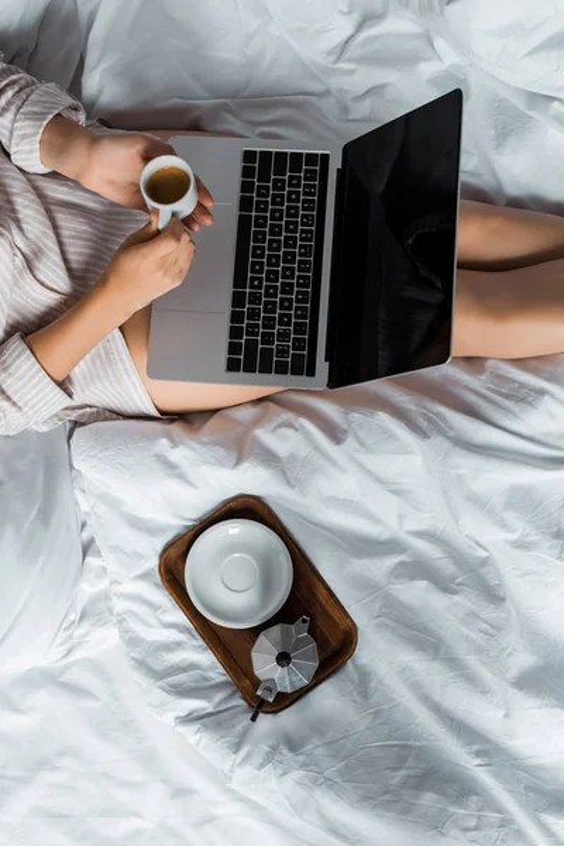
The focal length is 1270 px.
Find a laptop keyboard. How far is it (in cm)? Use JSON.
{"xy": [278, 262], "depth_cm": 155.4}
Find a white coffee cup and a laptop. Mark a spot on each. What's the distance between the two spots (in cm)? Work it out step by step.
White coffee cup: at (178, 205), depth ~ 134.2 cm
Laptop: at (317, 258), depth ~ 155.2 cm
Gap in the image plane ~ 15.6 cm
Depth gap = 155.2 - 134.2 = 21.0 cm
Distance = sqrt(gap in the image plane**2 + depth gap**2) = sqrt(15.6**2 + 21.0**2) = 26.2 cm
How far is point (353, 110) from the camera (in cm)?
173.1
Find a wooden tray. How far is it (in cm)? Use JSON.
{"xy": [295, 605], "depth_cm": 156.3}
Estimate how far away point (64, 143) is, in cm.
152.5
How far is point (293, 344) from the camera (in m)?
1.541
